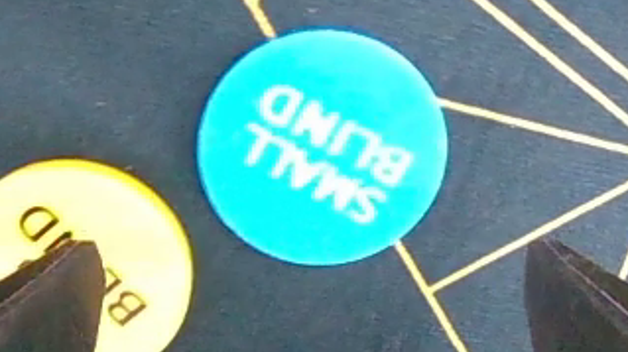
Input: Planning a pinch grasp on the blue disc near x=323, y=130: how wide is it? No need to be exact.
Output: My estimate is 5 cm.
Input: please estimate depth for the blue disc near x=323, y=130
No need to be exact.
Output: Close to 17 cm.
